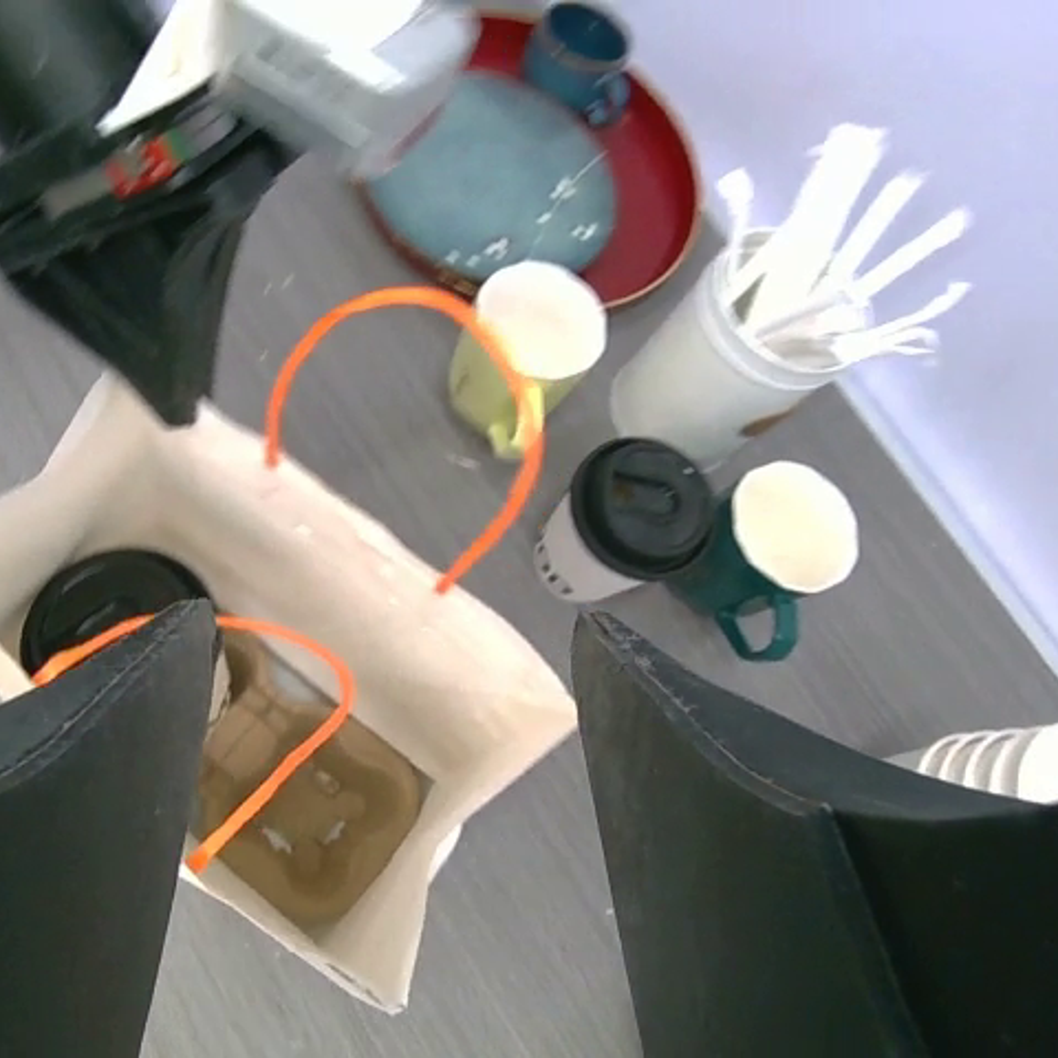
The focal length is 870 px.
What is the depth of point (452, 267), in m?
0.627
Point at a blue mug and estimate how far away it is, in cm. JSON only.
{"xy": [574, 56], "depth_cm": 68.6}
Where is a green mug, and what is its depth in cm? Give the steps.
Pixel: (781, 545)
Edges: (718, 627), (826, 479)
Apparent size = √((826 − 718)² + (627 − 479)²) = 183 px
True size ≈ 11.7 cm
Depth = focal length × true size / apparent size = 870 × 11.7 / 183 = 55.6 cm
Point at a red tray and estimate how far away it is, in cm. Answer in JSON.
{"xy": [649, 148], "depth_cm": 74.8}
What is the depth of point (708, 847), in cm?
8.4
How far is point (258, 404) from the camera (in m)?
0.600
